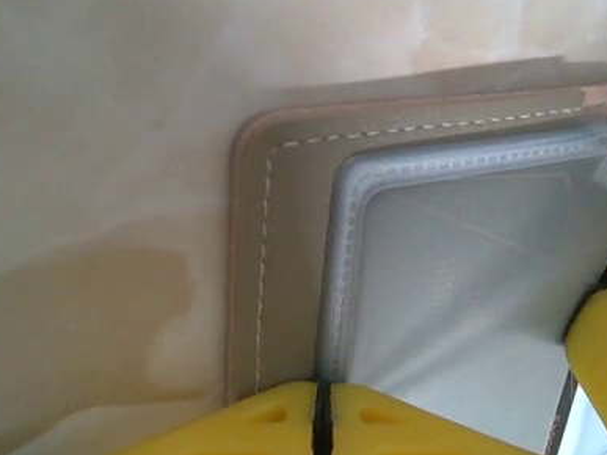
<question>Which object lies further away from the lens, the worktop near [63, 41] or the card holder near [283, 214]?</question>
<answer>card holder</answer>
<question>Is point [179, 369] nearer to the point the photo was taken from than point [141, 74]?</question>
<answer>No.</answer>
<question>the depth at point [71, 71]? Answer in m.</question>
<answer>0.060</answer>
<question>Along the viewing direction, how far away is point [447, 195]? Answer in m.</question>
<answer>0.090</answer>
